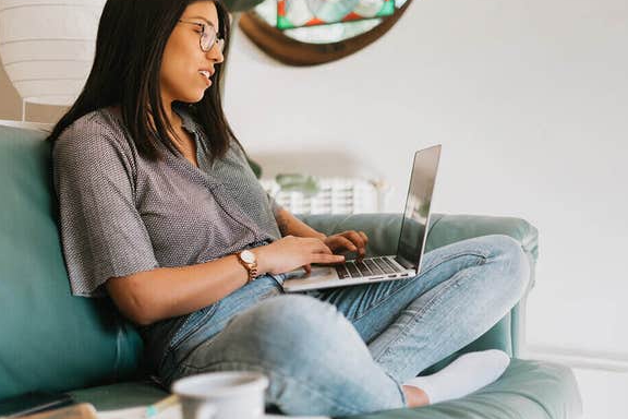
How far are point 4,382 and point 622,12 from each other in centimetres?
173

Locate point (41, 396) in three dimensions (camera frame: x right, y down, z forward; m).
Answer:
(-0.36, 0.25, 1.04)

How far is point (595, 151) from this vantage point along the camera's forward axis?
209 cm

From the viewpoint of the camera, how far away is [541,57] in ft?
7.08

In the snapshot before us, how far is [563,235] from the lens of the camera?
2137 millimetres

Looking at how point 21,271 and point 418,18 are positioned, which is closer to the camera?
point 21,271

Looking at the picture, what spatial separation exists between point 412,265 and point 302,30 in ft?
5.14

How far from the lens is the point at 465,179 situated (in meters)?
2.28

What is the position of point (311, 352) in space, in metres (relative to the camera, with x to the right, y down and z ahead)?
(0.00, 0.17, 0.91)

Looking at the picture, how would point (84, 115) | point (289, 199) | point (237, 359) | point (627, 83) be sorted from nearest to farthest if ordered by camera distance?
1. point (237, 359)
2. point (84, 115)
3. point (627, 83)
4. point (289, 199)

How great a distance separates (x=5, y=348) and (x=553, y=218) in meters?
1.53

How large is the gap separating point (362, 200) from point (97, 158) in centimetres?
129

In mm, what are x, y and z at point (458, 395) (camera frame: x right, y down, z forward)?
(215, 276, 1167)

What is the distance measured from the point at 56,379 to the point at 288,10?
1.84 meters

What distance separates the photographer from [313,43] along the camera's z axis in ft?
8.61

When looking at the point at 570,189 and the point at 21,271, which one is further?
the point at 570,189

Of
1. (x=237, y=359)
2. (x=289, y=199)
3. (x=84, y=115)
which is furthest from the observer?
(x=289, y=199)

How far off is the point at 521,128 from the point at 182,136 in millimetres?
1146

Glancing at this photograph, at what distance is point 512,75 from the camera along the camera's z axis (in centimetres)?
220

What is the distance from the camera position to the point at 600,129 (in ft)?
6.81

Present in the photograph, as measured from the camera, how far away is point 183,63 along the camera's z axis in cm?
130

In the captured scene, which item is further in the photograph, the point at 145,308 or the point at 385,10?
the point at 385,10

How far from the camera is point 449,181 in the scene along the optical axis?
230cm
